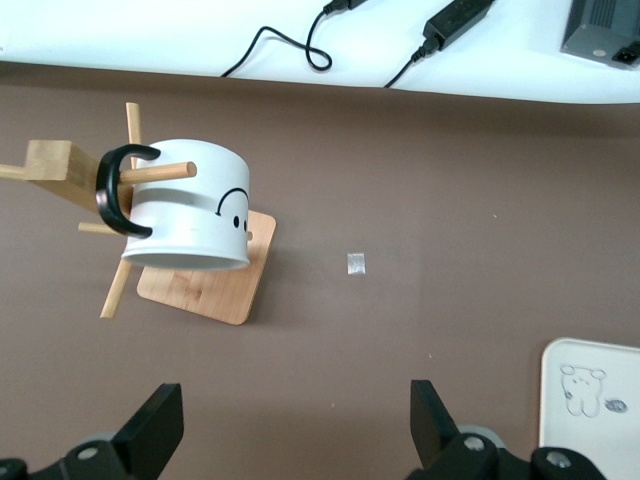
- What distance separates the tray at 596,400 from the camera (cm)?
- 51.0 cm
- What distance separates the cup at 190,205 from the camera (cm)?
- 27.1 cm
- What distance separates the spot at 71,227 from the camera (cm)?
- 56.5 cm
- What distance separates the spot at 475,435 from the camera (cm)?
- 10.6 cm
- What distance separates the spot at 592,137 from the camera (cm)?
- 58.5 cm
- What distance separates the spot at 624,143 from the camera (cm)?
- 58.3 cm
